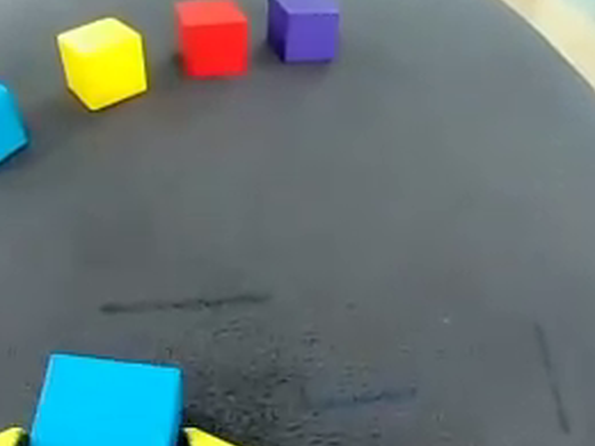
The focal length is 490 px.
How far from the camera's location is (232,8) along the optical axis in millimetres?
225

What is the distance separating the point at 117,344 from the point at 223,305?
34 millimetres

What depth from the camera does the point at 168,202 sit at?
0.172 m

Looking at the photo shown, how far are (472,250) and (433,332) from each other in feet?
0.140

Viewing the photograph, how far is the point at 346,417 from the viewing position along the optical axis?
0.130 metres

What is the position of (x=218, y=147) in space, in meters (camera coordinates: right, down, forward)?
(-0.031, -0.031, 0.195)

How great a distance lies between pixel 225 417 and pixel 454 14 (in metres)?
0.333

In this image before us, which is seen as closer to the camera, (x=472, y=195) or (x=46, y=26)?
(x=472, y=195)

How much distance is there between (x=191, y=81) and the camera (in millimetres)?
227

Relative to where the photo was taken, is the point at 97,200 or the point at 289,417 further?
the point at 97,200

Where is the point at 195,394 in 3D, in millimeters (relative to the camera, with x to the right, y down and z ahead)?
(-27, 48, 126)

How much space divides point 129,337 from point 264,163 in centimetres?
9.0

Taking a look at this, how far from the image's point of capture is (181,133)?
0.199 m

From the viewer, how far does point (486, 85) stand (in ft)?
0.879

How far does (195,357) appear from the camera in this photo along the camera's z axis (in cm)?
13.4

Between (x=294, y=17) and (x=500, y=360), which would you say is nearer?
(x=500, y=360)

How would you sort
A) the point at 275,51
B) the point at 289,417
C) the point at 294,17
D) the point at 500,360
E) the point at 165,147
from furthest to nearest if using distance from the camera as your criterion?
the point at 275,51 > the point at 294,17 > the point at 165,147 > the point at 500,360 > the point at 289,417

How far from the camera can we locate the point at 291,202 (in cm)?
18.0

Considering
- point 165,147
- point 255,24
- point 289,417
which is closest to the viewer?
point 289,417

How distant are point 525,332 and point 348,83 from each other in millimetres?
146

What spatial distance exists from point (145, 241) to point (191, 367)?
5.0cm

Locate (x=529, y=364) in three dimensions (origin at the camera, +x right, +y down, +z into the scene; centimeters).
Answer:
(8.5, 4.5, 15.1)

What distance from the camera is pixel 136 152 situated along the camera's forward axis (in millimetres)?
188
